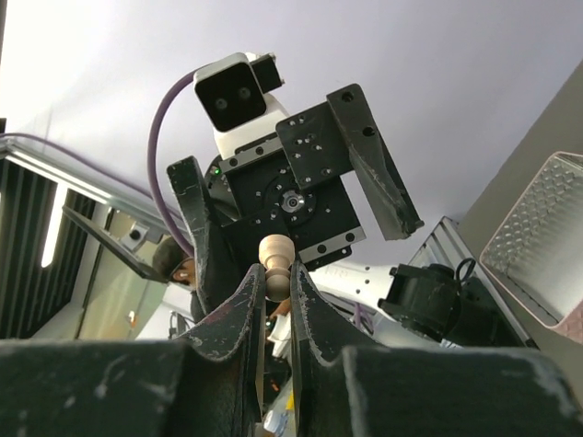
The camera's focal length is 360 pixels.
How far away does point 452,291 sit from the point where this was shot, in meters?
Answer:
0.443 m.
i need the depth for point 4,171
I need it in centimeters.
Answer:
276.2 cm.
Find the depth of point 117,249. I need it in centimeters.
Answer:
68.3 cm.
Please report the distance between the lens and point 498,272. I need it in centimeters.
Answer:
49.7 cm.
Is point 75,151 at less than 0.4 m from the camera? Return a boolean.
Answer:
False
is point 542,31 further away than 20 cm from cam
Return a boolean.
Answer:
True
